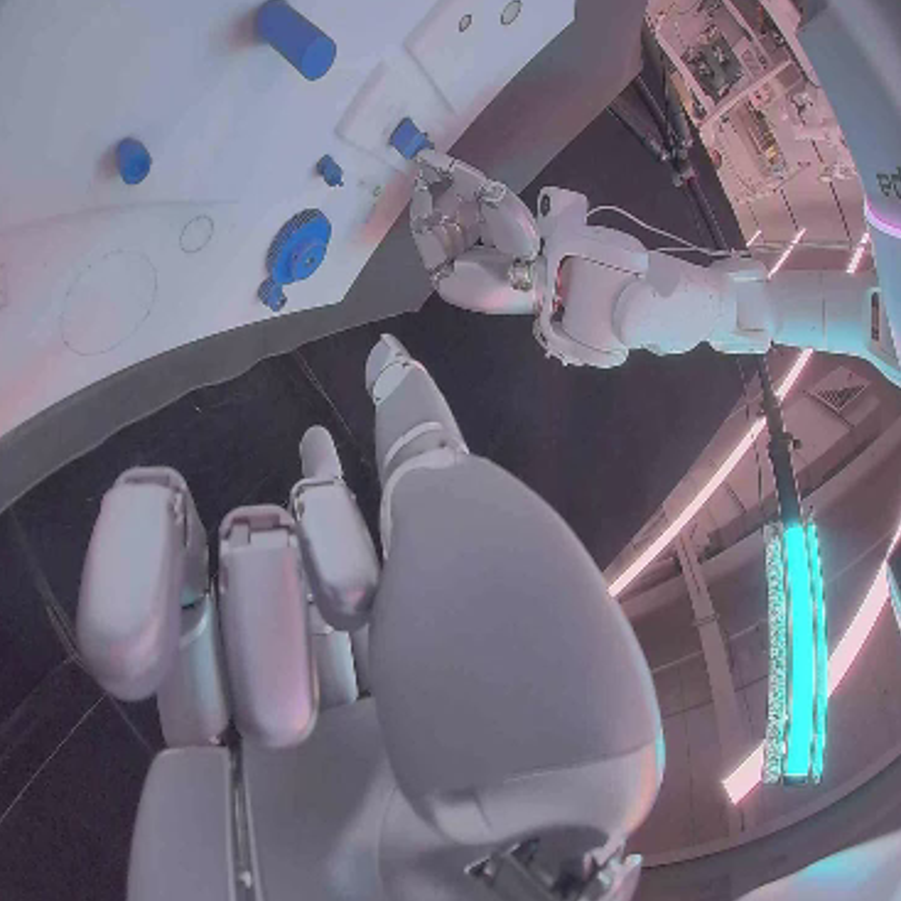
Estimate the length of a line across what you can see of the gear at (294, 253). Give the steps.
Real size ≈ 7.9 cm
Opposite edges: (262, 303), (321, 215)
Size in the image = √((321 − 262)² + (303 − 215)²) = 106 px
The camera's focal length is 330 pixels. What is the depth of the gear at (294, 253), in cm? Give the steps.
Distance from the camera = focal length × real size / size in the image = 330 × 7.9 / 106 = 24.6 cm
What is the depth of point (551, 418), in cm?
106.5
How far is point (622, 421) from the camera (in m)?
1.048
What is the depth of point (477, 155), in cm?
33.1
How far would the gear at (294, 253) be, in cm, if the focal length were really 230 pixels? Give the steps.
Distance from the camera = focal length × real size / size in the image = 230 × 7.9 / 106 = 17.1 cm
